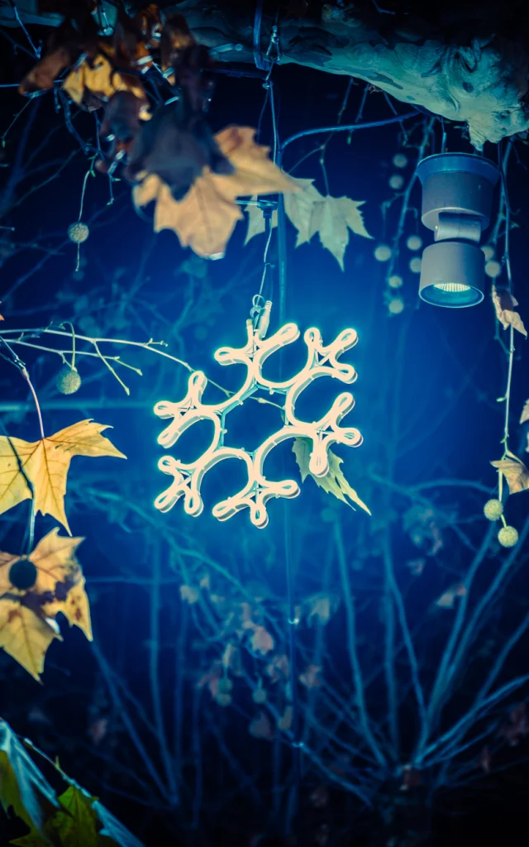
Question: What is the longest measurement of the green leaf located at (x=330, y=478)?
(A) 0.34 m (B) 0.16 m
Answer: (B) 0.16 m

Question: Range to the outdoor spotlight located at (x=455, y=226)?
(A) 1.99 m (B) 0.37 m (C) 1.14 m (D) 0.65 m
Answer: (A) 1.99 m

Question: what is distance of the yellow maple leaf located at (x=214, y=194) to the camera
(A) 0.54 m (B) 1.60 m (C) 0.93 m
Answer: (B) 1.60 m

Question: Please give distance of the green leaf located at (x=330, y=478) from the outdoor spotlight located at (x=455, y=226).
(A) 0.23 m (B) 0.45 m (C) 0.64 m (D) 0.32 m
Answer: (B) 0.45 m

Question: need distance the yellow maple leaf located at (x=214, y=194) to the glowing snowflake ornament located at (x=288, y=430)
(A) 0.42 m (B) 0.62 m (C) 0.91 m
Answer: (A) 0.42 m

